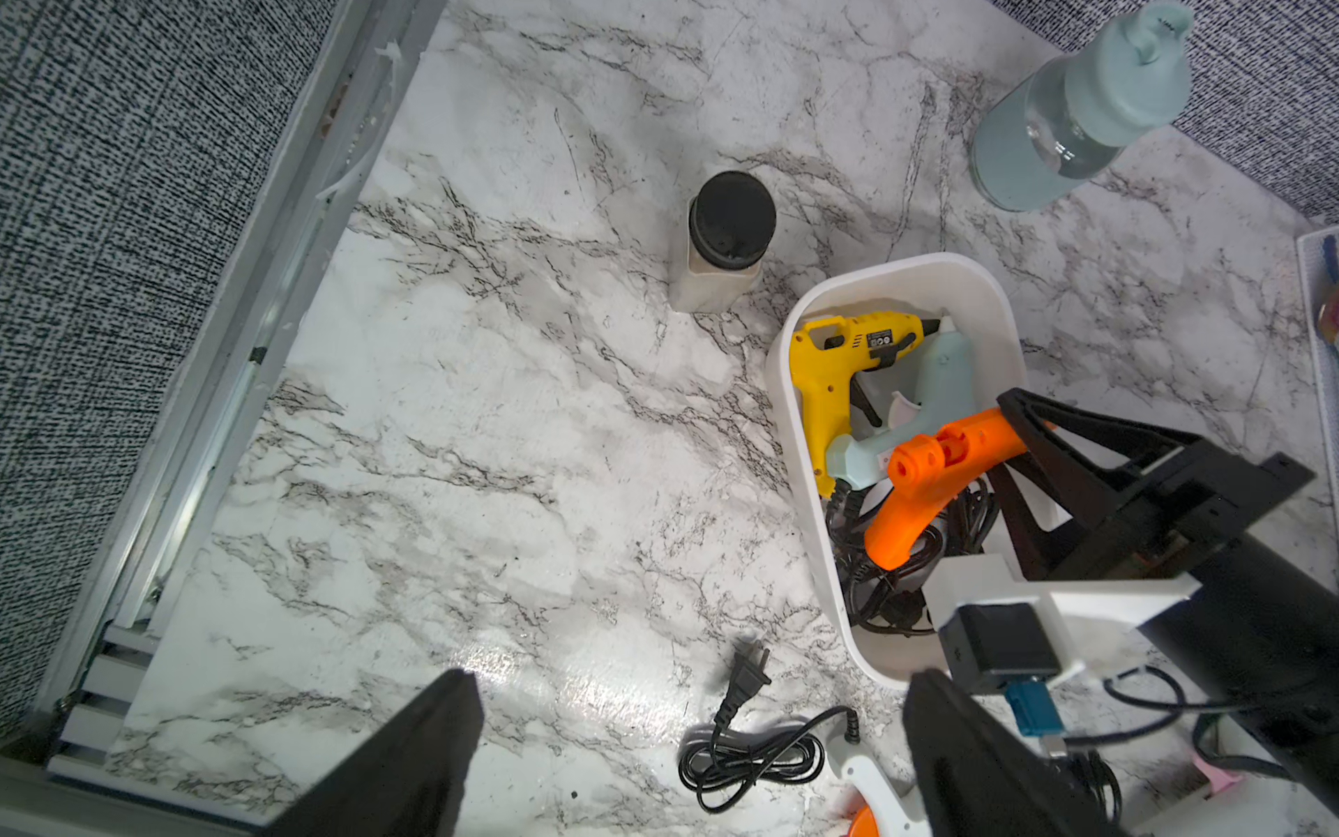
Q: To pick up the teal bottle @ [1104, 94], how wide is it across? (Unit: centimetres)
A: I'd put it at 6.9 cm.
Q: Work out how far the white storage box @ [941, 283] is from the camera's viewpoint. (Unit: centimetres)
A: Around 30.7 cm.
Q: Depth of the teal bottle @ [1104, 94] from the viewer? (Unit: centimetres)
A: The depth is 27.5 cm.
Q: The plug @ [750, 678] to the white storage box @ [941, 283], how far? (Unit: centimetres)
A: Just about 27.9 cm.
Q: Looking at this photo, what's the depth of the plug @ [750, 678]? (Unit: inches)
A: Close to 12.7 in.
